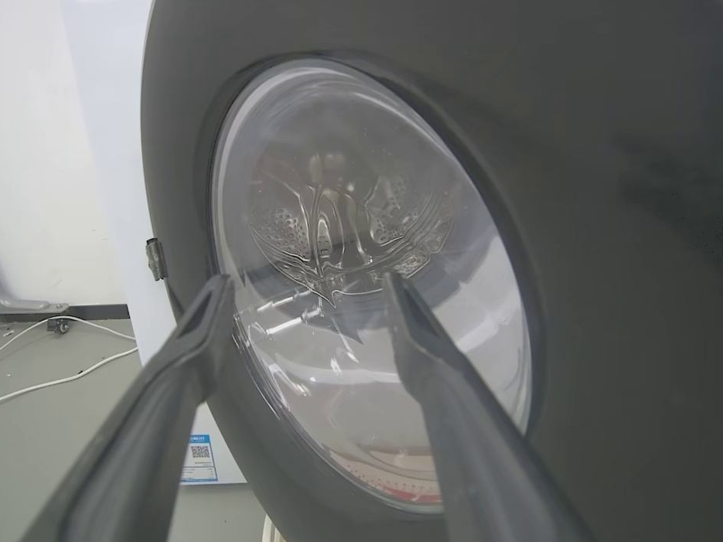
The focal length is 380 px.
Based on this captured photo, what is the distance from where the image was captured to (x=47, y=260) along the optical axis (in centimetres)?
97.8

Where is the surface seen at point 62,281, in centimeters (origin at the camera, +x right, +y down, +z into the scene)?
(-88.4, 3.4, 101.4)

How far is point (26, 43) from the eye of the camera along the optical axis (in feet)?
2.42

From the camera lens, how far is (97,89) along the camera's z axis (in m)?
0.35

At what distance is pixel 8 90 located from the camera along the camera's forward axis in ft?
2.54

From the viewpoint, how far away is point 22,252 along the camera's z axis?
958 mm

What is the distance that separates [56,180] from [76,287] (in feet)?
1.06

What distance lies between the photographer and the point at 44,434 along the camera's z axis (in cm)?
70.6

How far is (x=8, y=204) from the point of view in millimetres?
897

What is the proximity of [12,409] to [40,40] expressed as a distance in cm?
84.2

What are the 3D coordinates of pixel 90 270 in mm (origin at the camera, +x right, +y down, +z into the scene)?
(-784, -1, 1007)

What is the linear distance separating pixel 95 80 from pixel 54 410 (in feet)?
2.56

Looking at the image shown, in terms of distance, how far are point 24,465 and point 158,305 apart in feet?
1.77

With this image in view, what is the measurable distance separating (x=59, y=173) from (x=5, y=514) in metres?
0.76

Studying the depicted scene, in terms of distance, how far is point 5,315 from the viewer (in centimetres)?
101.2

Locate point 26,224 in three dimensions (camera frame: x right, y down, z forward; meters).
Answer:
(-0.925, -0.128, 0.927)

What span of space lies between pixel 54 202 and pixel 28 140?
0.539ft

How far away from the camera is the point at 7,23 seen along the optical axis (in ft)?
2.34
